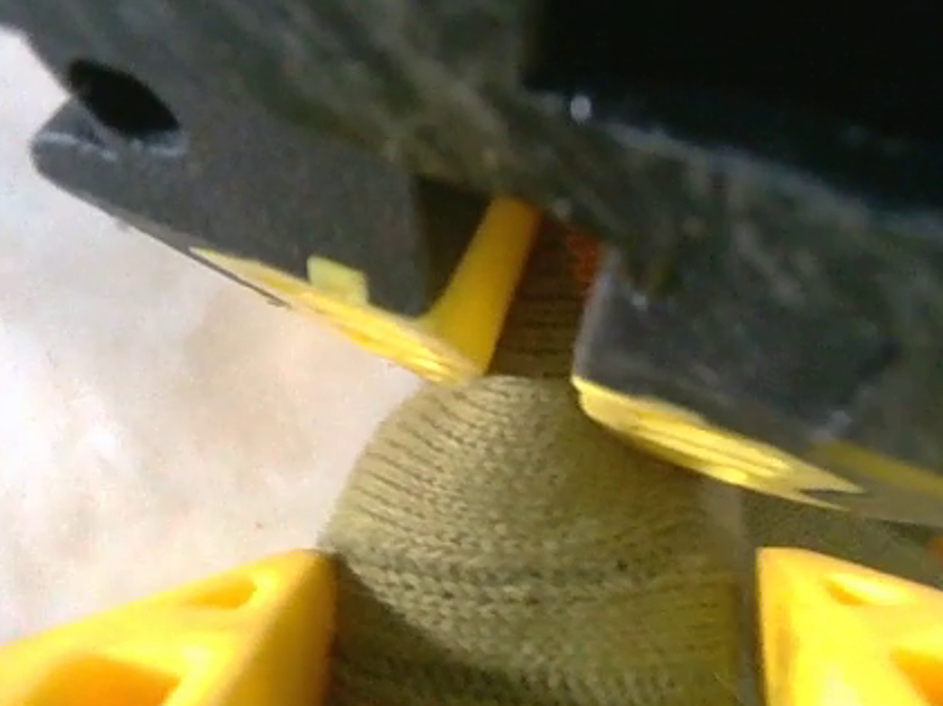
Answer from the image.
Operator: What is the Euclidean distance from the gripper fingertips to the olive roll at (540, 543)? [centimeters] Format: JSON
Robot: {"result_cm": 0.9}
